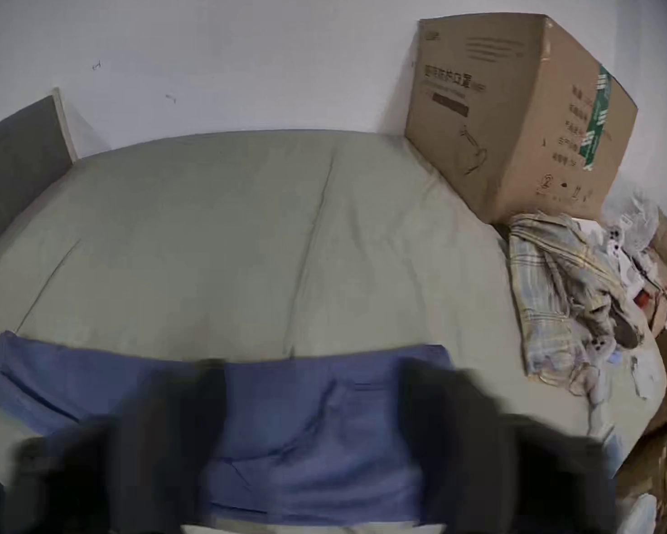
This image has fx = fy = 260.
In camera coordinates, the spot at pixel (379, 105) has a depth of eighty-six centimetres.
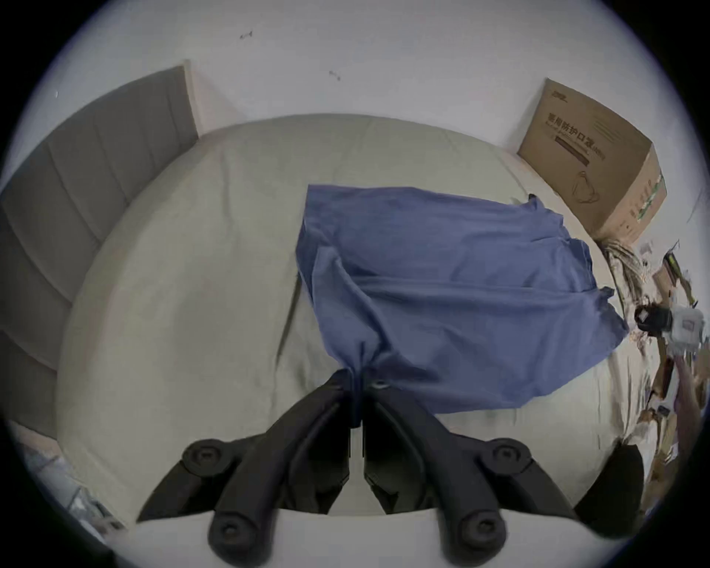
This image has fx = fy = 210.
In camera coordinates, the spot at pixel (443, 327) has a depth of nineteen centimetres.
